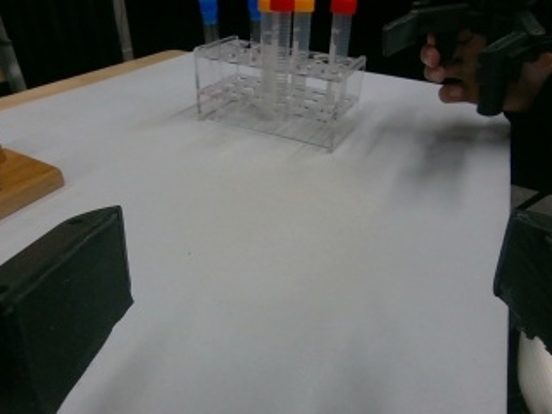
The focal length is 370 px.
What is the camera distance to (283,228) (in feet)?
0.85

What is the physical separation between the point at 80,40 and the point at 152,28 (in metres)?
1.05

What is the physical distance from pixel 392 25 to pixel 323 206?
6.99 inches

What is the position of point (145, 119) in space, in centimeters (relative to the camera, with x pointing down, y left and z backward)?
(-9.4, 14.1, -40.2)

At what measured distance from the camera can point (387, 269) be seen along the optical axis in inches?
9.15

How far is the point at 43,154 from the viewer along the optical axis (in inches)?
12.96

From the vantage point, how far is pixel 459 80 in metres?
0.37

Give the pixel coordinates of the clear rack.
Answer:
[282, 92]

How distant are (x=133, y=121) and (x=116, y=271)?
354 mm

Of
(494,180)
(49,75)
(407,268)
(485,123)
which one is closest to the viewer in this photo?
(407,268)

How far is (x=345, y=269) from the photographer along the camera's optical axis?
231 mm

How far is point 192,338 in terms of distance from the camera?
0.18 m

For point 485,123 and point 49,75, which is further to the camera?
point 49,75

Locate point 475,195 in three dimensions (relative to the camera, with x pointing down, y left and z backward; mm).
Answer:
(-9, -165, -309)

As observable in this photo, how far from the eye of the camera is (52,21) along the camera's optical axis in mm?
2004

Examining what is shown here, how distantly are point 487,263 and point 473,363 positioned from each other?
0.273 ft

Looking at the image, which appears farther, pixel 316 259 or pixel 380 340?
pixel 316 259

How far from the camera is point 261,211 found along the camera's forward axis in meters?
0.28
